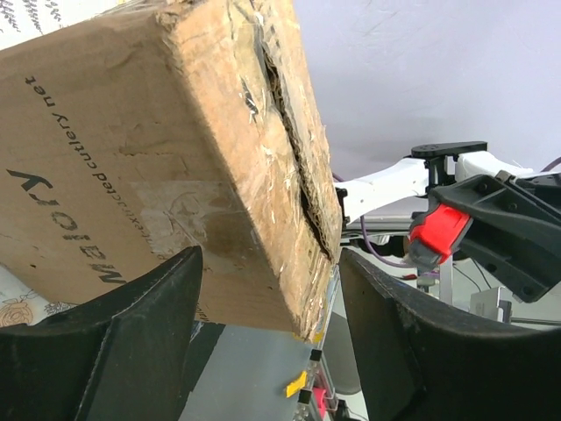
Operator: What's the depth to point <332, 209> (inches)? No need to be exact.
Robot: roughly 9 inches
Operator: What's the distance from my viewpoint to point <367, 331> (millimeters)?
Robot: roughly 104 millimeters
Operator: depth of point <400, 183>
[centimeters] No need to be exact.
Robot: roughly 58 centimeters
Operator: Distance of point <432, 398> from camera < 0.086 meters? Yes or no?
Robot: yes
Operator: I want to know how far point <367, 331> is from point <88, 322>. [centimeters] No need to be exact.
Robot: roughly 8 centimeters
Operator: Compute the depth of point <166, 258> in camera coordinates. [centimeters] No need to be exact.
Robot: roughly 17 centimeters
